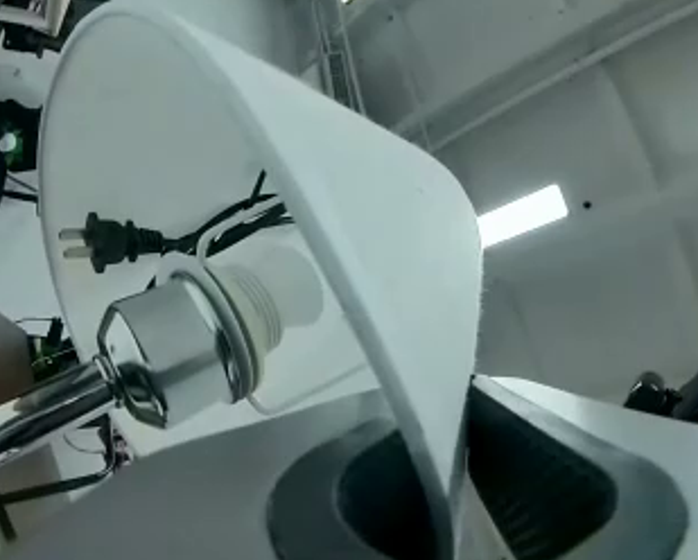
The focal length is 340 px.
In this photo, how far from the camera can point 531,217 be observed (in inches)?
67.26

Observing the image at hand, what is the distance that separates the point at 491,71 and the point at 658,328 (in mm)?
2552

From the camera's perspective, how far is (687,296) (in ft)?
5.664

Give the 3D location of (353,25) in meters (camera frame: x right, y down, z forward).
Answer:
(-0.118, -2.812, 3.244)

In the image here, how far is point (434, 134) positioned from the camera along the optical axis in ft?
9.519

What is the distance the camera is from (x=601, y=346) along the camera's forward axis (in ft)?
7.557

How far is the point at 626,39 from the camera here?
144.9cm

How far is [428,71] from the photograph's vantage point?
9.122ft

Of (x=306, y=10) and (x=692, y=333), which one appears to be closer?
(x=692, y=333)

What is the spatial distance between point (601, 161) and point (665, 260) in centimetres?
92.0

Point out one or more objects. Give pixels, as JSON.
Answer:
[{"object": "chrome socket", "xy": [175, 346]}, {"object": "thin shade wall", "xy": [414, 305]}]

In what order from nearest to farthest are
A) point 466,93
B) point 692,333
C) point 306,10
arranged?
point 692,333, point 466,93, point 306,10

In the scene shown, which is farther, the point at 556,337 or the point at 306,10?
the point at 306,10

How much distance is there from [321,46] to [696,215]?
3.865 meters

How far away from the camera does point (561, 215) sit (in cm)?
157.8

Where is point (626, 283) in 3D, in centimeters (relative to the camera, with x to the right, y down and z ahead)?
(207.2, 12.0, 205.0)

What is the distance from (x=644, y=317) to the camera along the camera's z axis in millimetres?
2000

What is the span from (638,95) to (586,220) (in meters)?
1.067
